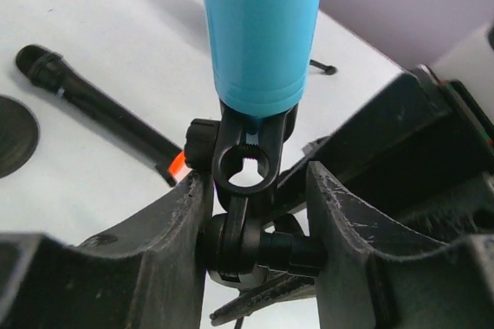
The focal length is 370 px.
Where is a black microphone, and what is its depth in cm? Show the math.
Pixel: (43, 67)
Edges: (20, 50), (172, 162)
Size in pixels = √((172 - 20)² + (162 - 50)²) = 189 px
True size ≈ 22.9 cm
Distance from the camera = focal length · true size / size in pixels = 370 · 22.9 / 189 = 44.8 cm
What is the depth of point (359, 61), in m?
0.668
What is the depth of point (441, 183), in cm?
13.6
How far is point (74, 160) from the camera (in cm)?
44.5
